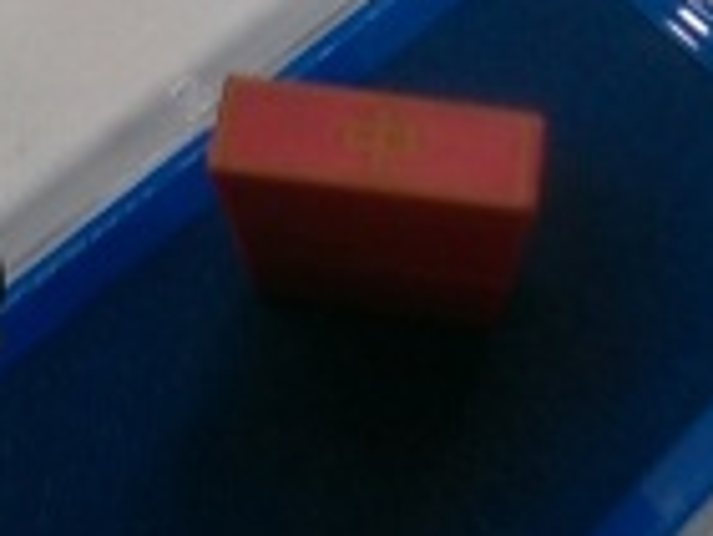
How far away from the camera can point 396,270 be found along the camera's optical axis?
0.130m

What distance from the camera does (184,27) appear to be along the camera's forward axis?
0.179 m

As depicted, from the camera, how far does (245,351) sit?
0.146 meters

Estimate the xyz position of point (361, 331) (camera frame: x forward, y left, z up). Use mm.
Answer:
(146, -1, -8)

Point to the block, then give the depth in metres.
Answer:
(386, 194), 0.109 metres

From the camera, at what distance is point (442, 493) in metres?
0.138

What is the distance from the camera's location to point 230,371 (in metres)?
0.145

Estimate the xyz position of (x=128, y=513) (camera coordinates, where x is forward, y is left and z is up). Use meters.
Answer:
(0.140, 0.027, -0.030)

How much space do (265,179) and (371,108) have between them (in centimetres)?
1.3

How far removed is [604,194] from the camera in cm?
15.1

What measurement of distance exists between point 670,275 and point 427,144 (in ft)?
0.173

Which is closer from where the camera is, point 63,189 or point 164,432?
point 164,432

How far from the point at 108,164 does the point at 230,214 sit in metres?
0.058

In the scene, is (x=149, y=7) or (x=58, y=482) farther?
(x=149, y=7)

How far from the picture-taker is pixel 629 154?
152 mm

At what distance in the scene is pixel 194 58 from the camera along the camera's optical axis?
0.178 metres
